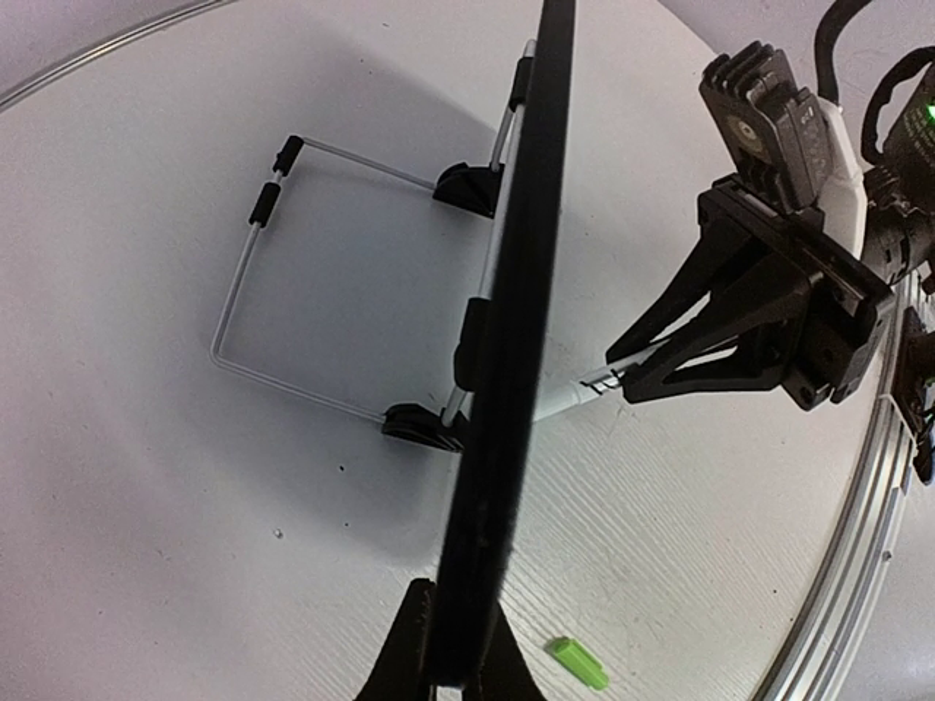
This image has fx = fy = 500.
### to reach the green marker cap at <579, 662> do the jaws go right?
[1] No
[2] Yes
[2]

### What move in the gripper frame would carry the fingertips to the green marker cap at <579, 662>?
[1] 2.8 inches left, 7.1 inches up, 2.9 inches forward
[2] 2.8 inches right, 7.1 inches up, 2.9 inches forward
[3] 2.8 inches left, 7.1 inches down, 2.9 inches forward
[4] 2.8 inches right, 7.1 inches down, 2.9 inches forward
[4]

